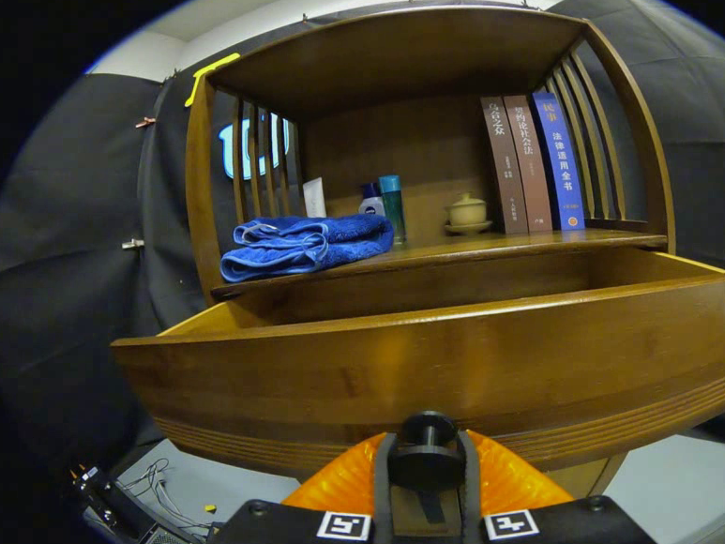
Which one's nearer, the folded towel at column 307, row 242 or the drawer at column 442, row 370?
The drawer, it seems.
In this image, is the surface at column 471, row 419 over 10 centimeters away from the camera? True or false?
true
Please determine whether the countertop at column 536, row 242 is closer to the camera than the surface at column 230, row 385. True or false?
false
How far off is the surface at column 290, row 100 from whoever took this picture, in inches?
The surface at column 290, row 100 sits about 20.3 inches away.
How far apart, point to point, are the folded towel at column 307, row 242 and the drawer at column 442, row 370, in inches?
Close to 9.5 inches.
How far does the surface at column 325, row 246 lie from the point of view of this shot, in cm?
Roughly 29.4 centimeters.
